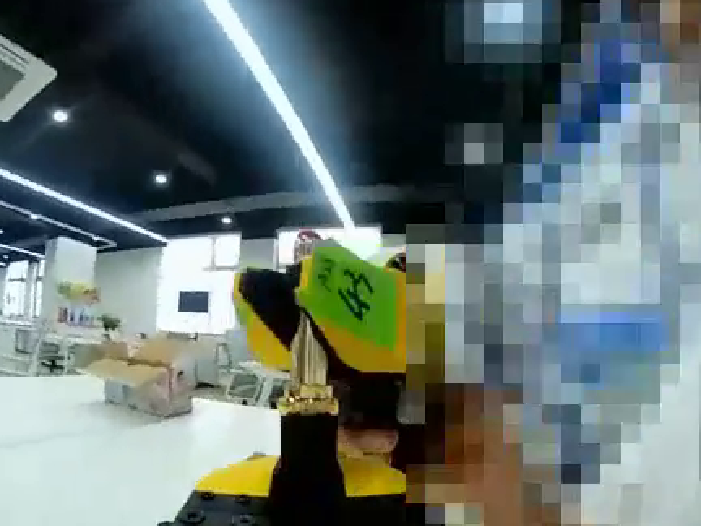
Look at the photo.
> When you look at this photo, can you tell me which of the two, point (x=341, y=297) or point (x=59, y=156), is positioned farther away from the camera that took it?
point (x=59, y=156)
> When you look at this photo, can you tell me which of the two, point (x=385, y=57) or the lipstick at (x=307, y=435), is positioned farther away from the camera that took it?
point (x=385, y=57)
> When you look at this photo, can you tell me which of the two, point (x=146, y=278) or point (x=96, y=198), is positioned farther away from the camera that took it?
point (x=146, y=278)
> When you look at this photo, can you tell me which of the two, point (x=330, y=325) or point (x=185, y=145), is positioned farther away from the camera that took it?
point (x=185, y=145)
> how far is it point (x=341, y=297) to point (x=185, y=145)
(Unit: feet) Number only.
12.4
